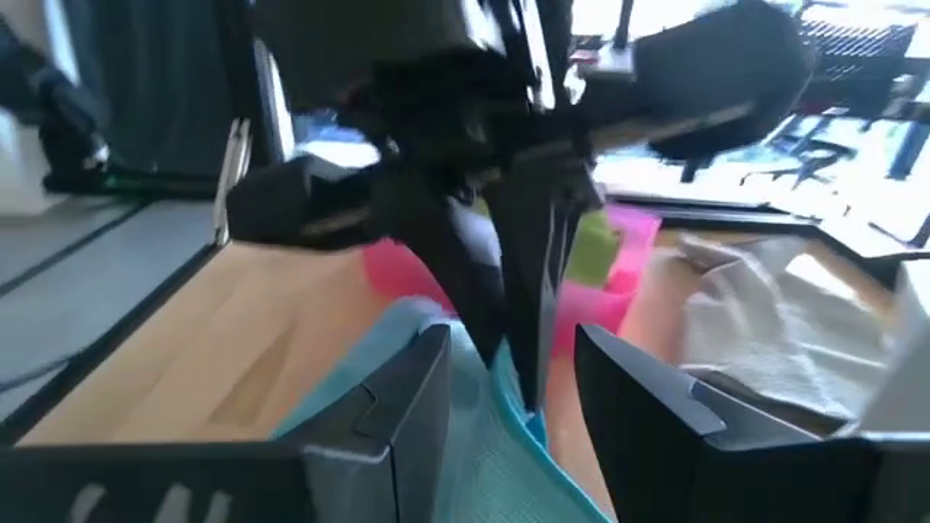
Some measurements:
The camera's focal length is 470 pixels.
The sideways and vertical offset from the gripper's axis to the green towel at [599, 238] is 10.7 cm to the right and 7.7 cm down.
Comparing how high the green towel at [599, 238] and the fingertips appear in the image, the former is higher.
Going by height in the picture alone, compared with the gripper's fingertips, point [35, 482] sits lower.
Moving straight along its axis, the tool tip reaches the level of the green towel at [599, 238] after 32.5 cm.
